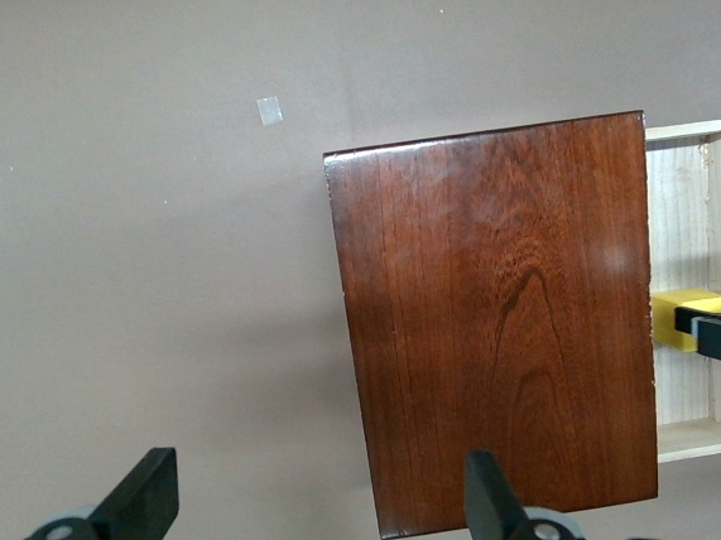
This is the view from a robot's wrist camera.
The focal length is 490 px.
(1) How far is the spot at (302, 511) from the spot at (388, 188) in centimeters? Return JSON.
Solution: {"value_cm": 47.8}
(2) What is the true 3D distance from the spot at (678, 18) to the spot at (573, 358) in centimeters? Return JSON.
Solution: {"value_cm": 44.9}
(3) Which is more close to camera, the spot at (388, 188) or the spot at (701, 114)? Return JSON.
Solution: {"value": "spot at (388, 188)"}
